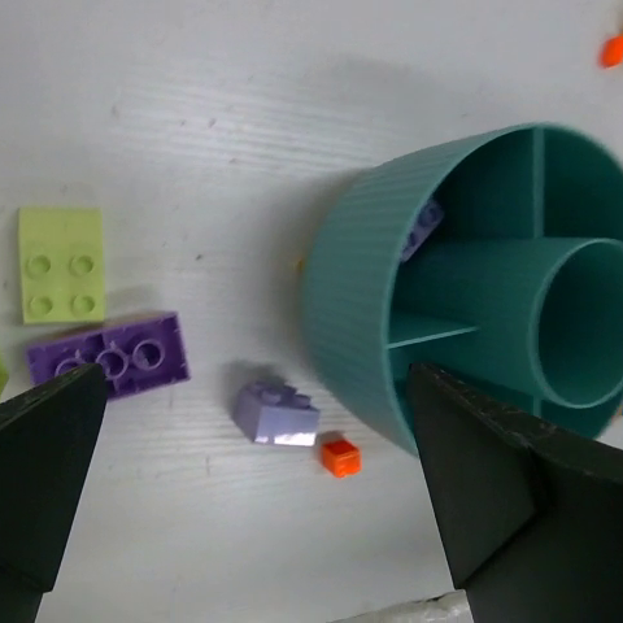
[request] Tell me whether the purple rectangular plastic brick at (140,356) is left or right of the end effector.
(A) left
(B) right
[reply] A
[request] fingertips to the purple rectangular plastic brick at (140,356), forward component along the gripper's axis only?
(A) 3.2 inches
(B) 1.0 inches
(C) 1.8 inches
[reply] C
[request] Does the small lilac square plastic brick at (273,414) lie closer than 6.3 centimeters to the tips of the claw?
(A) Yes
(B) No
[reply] B
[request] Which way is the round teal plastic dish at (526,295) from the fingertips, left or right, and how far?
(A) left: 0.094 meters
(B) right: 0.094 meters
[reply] B
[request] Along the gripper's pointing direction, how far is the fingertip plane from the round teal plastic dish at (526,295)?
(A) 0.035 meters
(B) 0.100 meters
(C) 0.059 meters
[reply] A
